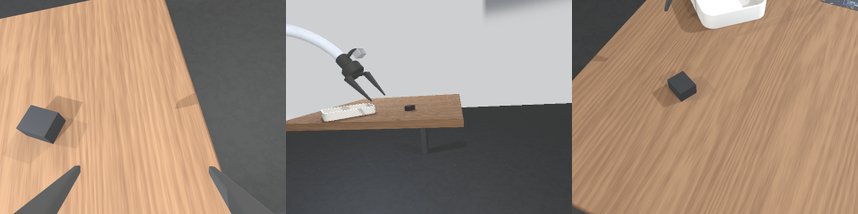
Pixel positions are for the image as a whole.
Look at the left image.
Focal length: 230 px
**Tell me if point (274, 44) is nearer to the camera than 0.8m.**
No.

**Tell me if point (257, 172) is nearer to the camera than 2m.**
Yes.

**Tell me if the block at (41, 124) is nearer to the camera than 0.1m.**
No.

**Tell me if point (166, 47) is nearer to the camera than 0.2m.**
No.

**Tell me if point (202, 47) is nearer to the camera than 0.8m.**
No.

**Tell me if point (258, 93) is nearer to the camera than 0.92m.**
No.

